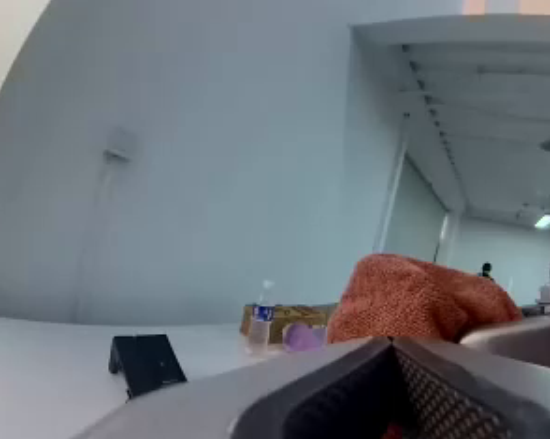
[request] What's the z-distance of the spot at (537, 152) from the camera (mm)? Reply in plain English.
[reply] Seen from the camera, the spot at (537, 152) lies at a depth of 2013 millimeters.
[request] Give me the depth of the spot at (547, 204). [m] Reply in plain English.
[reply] The distance from the camera to the spot at (547, 204) is 2.896 meters.
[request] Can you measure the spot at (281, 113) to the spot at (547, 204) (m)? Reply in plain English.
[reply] The distance from the spot at (281, 113) to the spot at (547, 204) is 4.317 meters.
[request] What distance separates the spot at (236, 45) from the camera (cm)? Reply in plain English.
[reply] The spot at (236, 45) has a depth from the camera of 101.1 centimeters.
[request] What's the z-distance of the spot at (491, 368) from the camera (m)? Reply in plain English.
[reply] The spot at (491, 368) has a depth from the camera of 0.064 meters.
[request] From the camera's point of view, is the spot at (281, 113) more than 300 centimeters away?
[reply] Nope
